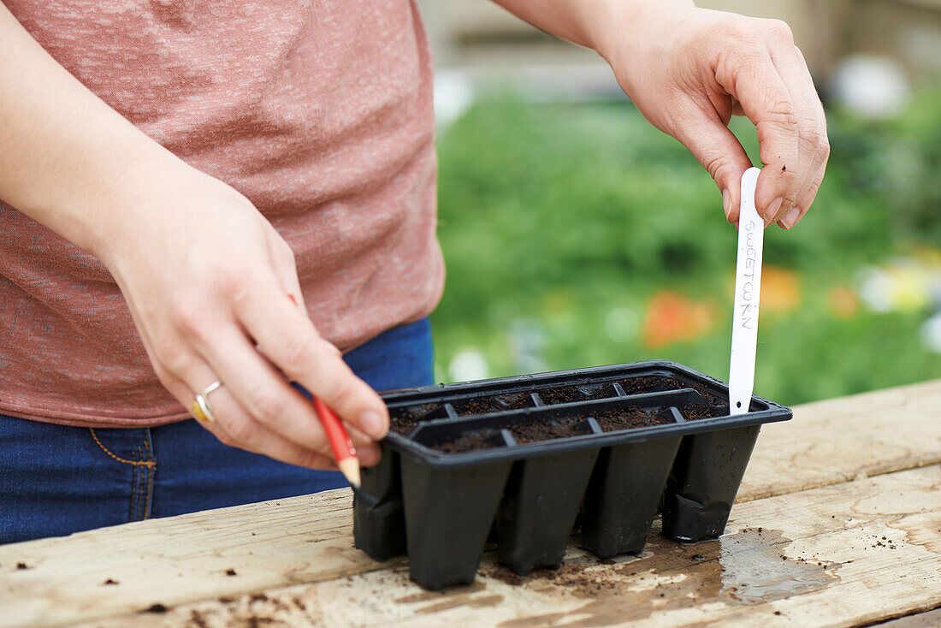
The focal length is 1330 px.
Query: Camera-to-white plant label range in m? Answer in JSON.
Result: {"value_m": 0.637}
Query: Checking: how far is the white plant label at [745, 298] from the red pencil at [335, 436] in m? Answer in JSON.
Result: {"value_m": 0.214}
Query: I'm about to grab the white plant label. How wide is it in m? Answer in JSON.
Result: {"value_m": 0.011}
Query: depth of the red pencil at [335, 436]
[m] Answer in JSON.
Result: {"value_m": 0.556}
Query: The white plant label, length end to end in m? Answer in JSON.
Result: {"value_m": 0.118}
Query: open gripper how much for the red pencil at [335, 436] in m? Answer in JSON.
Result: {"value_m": 0.008}
